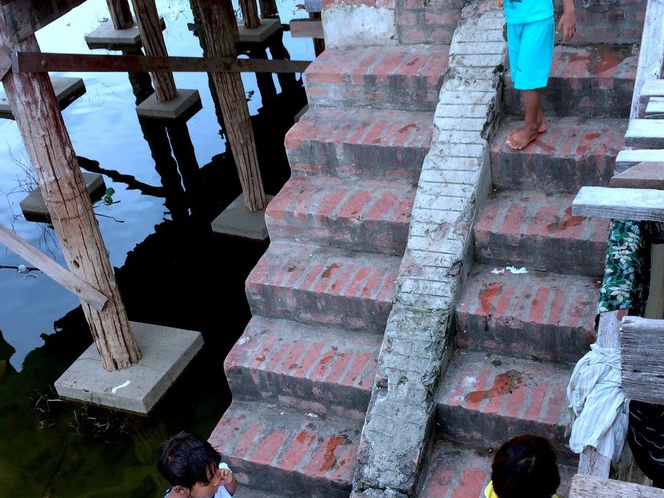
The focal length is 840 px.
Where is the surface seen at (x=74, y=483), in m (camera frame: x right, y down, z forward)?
(-1.84, 1.68, 5.99)

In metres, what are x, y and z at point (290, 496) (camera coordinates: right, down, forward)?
(-0.20, 1.16, 3.94)

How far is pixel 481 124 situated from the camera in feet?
13.0

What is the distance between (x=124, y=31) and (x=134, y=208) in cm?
405

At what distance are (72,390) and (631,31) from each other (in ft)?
15.3

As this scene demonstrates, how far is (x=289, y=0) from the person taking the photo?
537 inches

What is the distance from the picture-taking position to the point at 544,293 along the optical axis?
3.69 m

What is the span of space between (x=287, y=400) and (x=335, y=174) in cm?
120

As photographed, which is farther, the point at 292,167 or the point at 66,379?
the point at 66,379

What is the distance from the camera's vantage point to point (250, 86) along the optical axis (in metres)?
12.1

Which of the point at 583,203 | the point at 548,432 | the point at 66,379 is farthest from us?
the point at 66,379

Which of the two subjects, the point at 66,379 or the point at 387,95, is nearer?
the point at 387,95

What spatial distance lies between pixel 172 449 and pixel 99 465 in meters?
3.39

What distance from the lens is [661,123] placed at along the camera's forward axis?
8.59ft

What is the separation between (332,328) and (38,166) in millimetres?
2600

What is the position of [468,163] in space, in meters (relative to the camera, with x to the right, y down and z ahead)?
(0.63, -0.40, 3.93)

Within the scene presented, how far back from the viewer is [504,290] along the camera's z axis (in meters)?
3.77

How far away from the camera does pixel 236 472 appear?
398 centimetres

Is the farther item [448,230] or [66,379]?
[66,379]

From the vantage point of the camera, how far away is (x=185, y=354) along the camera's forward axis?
6.61 metres

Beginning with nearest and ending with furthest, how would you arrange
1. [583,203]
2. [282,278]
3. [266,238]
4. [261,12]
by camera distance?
1. [583,203]
2. [282,278]
3. [266,238]
4. [261,12]

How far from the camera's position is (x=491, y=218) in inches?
153

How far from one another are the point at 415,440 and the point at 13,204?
7475 millimetres
